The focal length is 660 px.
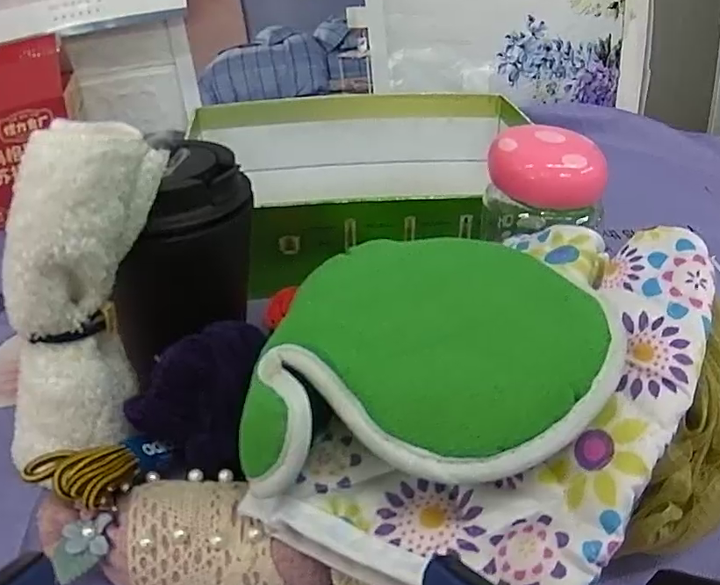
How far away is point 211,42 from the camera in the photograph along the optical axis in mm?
609

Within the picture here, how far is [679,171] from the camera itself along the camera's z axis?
0.632 m

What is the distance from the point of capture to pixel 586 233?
0.830 feet

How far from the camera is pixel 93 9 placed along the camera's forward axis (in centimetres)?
54.1

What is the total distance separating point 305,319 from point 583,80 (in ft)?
1.981

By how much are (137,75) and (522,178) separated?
17.48 inches

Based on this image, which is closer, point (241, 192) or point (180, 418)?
point (180, 418)

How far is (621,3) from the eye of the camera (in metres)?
0.668

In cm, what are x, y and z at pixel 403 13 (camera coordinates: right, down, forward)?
(5.3, -28.6, 62.9)

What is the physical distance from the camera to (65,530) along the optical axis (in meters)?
0.222

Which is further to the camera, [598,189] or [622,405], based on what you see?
[598,189]

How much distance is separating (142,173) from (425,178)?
0.372m

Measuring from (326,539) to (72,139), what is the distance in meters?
0.167

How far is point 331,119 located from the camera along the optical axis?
22.81 inches

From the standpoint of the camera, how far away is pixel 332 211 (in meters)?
0.397

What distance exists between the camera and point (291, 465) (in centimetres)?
20.3

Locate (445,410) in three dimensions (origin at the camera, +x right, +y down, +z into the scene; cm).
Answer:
(2.5, 3.3, 18.6)

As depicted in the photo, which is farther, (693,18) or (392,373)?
(693,18)

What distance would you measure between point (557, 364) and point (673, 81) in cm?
72.4

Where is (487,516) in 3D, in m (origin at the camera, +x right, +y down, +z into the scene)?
(0.042, 0.068, 0.196)

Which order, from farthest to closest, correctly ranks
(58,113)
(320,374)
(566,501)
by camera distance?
(58,113)
(320,374)
(566,501)

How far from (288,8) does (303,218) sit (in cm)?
30.9

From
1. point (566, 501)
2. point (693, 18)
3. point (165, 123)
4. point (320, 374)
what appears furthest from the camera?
point (693, 18)
